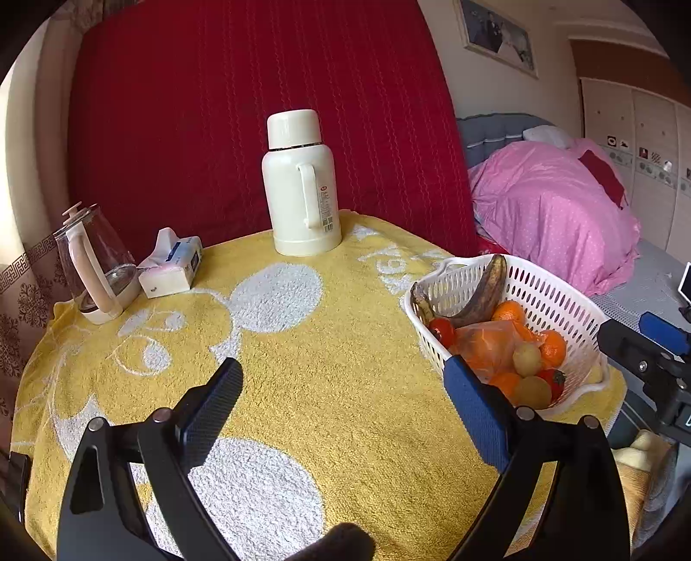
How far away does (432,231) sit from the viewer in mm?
1113

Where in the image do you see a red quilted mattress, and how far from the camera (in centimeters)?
(216, 130), 75.9 centimeters

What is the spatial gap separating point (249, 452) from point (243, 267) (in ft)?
1.072

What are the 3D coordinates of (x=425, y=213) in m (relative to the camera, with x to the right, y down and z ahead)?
(0.357, -0.309, 1.080)

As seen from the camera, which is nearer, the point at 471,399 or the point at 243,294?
the point at 471,399

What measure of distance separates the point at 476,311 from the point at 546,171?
1.231 meters

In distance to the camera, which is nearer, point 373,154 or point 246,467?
point 246,467

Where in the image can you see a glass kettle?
(95,268)

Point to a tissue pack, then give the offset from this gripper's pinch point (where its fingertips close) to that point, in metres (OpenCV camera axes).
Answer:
(173, 268), offset (-0.269, -0.061, 0.230)

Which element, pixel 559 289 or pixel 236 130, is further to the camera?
pixel 236 130

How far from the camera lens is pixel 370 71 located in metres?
0.854

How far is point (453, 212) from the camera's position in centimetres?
112.4

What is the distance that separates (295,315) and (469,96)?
1.741 m

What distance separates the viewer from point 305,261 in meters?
0.427

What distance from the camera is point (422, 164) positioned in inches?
40.28

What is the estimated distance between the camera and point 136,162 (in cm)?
68.6

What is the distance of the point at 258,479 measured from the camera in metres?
0.151

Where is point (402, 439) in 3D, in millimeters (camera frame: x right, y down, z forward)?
(45, 117, 173)

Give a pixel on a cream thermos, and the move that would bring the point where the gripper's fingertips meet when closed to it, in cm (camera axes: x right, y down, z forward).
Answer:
(302, 186), offset (-5.7, -17.7, 23.1)

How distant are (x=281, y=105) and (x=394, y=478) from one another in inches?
42.24

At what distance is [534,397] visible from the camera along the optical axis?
4.85 inches

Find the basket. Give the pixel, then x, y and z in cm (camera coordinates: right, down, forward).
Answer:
(557,298), at (21.7, 1.4, 20.4)
